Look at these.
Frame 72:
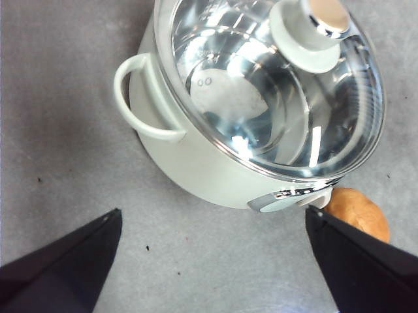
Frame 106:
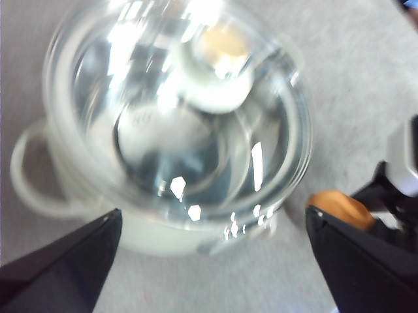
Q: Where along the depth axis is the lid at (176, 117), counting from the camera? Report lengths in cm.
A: 39.2 centimeters
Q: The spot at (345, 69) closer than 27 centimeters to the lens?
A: No
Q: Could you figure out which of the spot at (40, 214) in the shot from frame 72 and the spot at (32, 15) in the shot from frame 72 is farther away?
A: The spot at (32, 15) in the shot from frame 72
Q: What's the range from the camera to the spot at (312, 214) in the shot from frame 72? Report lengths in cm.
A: 12.4 centimeters
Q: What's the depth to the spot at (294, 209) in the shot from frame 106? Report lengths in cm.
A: 41.9 centimeters
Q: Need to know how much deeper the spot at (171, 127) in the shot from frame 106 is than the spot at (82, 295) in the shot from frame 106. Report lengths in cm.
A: 28.4 centimeters
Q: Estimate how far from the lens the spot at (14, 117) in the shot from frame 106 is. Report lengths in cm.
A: 34.0 centimeters
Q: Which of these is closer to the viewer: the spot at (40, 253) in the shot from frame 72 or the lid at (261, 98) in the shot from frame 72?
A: The spot at (40, 253) in the shot from frame 72
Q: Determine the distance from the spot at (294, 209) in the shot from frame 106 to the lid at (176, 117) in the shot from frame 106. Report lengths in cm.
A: 20.8 centimeters
